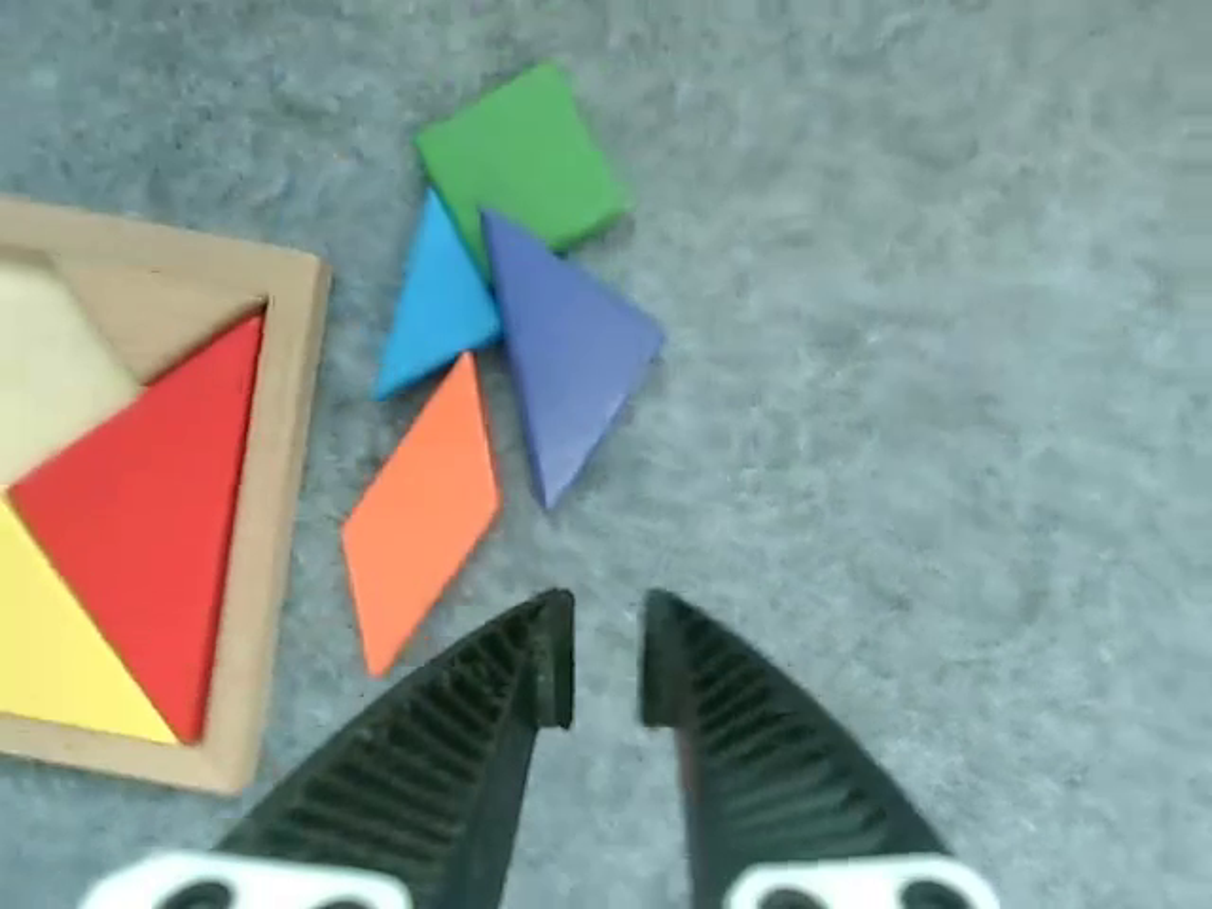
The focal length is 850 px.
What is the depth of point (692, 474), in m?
0.20
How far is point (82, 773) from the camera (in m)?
0.20
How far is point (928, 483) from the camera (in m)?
0.20
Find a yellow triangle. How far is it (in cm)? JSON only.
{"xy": [61, 673], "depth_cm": 18.8}
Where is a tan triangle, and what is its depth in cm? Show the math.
Location: (154, 317)
Endpoints: (138, 379), (160, 273)
Span in pixels = sqrt((160 - 138)**2 + (379 - 273)**2) = 108 px
Actual span ~ 2.3 cm
Depth = focal length * actual span / span in pixels = 850 * 2.3 / 108 = 18.1 cm
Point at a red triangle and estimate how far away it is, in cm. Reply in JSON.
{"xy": [127, 510], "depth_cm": 18.6}
